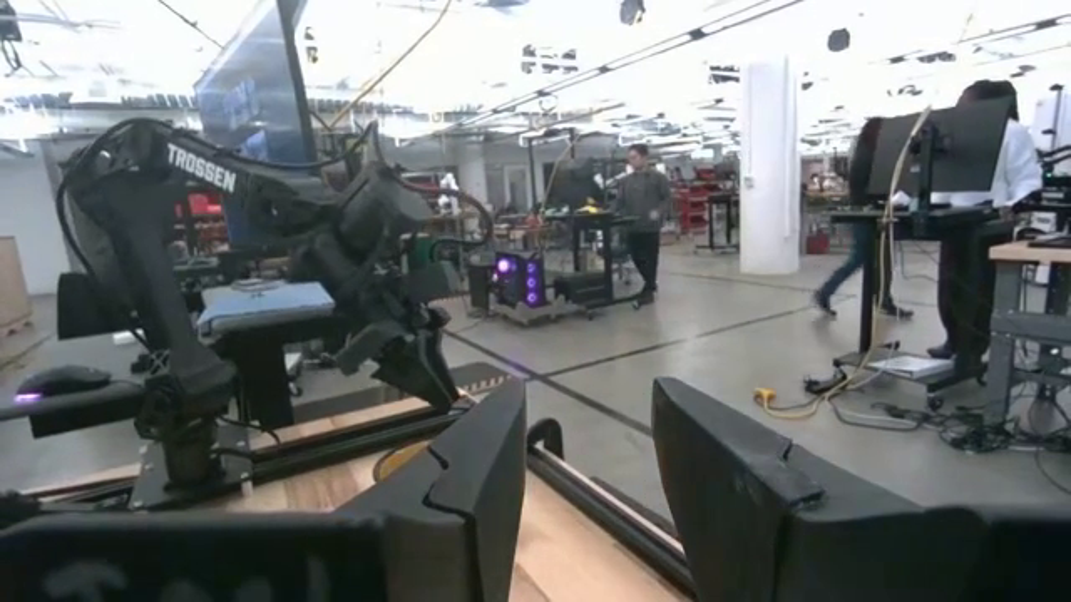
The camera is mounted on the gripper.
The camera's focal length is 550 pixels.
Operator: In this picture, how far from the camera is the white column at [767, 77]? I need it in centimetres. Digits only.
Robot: 558
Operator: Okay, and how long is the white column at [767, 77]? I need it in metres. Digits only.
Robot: 2.23
